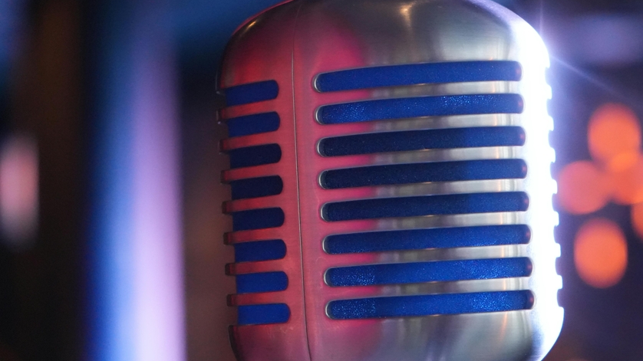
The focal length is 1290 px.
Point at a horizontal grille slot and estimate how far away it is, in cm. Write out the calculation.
Position in the image: (423, 139)
Opposite edges: (318, 148), (522, 133)
Size in the image = √((522 − 318)² + (148 − 133)²) = 205 px
True size ≈ 5.3 cm
Distance = focal length × true size ÷ size in the image = 1290 × 5.3 ÷ 205 = 33.4 cm
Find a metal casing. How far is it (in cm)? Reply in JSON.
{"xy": [310, 211], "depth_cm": 33.2}
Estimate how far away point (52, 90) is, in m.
0.495
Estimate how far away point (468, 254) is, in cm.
32.8
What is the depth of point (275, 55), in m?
0.339
